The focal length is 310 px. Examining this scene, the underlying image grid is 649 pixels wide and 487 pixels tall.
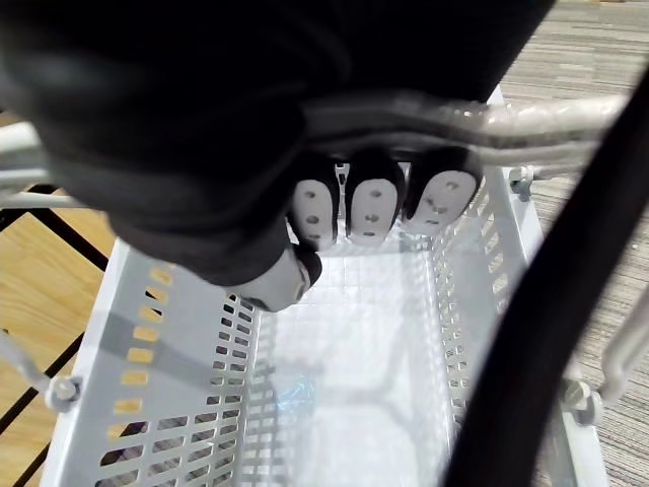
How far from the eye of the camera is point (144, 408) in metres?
0.192

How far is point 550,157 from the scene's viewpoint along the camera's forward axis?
7.0 cm

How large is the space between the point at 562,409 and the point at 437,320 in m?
0.226

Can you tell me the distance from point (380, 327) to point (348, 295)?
0.168 feet

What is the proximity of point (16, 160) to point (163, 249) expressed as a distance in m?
0.041

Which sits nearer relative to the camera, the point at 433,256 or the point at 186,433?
the point at 186,433

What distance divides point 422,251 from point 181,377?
0.285 m

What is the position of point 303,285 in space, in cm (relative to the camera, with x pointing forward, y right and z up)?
(10.6, -0.4, -1.0)

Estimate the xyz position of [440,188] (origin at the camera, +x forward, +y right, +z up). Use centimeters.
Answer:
(8.1, 3.3, 1.8)

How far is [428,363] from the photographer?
314 millimetres

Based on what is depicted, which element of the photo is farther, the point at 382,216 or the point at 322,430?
the point at 322,430

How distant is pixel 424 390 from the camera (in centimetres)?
30.5

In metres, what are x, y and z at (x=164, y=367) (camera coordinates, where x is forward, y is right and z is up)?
(0.213, -0.105, -0.078)

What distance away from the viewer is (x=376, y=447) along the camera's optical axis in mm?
292

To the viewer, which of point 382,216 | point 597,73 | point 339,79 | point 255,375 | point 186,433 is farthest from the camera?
point 597,73

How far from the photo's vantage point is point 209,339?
26.5 cm

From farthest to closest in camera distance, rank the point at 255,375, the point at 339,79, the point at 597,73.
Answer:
1. the point at 597,73
2. the point at 255,375
3. the point at 339,79

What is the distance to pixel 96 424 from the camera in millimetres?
150

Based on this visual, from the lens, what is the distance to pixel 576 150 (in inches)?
2.63

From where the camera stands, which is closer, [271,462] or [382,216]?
[382,216]

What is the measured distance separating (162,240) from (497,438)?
0.252ft

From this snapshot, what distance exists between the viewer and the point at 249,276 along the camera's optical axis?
3.26 inches

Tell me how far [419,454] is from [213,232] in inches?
12.27
